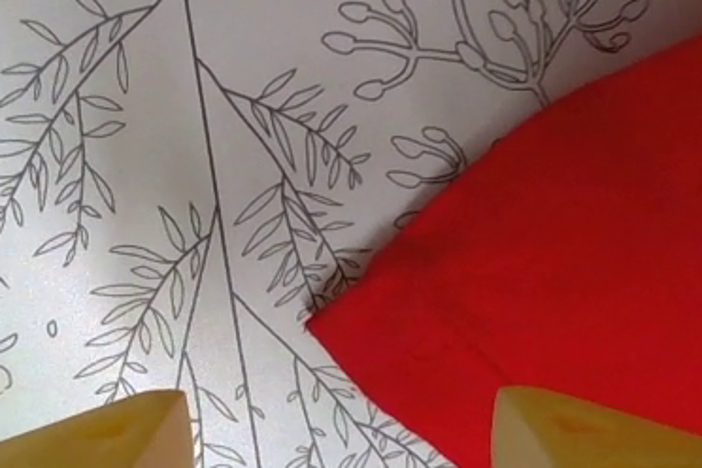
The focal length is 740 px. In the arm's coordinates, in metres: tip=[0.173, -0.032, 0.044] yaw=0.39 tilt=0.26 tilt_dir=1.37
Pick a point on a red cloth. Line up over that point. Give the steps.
Red cloth: pixel (689, 250)
Where the gripper would land: (310, 303)
Gap right in the picture ≈ 0.069 m
Gap up in the picture ≈ 0.006 m
Picture right, in the arm's axes = (cos(yaw), sin(yaw)) = (cos(0.39), sin(0.39)) = (0.925, 0.380)
Picture up, in the arm's axes = (-sin(yaw), cos(yaw)) = (-0.380, 0.925)
Move = gap right × picture right + gap up × picture up = 0.069 × (0.925, 0.380) + 0.006 × (-0.380, 0.925) = (0.062, 0.032) m
Goal = tip + move = (0.173, -0.032) + (0.062, 0.032) = (0.235, 0.000) m
Length of the move = √(0.062² + 0.032²) = 0.070 m
Lined up to begin with (within 0.02 m)? 0.070 ≥ 0.02, so no
